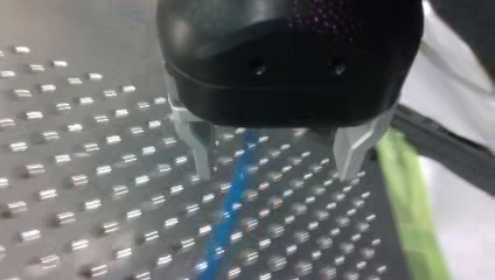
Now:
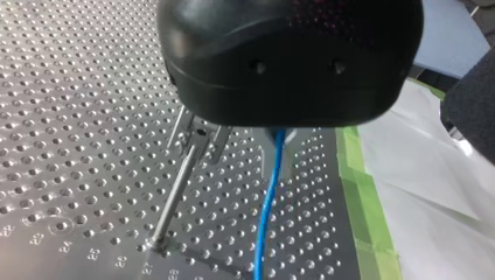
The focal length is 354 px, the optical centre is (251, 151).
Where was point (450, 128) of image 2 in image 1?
out of view
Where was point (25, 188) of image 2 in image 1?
out of view
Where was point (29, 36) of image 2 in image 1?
out of view
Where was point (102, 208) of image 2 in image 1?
out of view
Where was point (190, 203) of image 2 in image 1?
out of view
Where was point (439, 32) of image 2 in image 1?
out of view
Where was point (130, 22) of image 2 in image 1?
out of view
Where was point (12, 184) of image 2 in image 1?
out of view
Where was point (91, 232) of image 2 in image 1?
out of view
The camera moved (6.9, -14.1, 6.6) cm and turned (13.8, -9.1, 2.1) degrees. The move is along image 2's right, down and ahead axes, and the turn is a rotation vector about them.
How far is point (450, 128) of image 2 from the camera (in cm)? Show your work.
Match in image 1: out of view, so can't triangulate
Depth ≈ 79.7 cm
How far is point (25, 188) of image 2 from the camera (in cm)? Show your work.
Match in image 1: out of view, so can't triangulate
Depth ≈ 27.5 cm
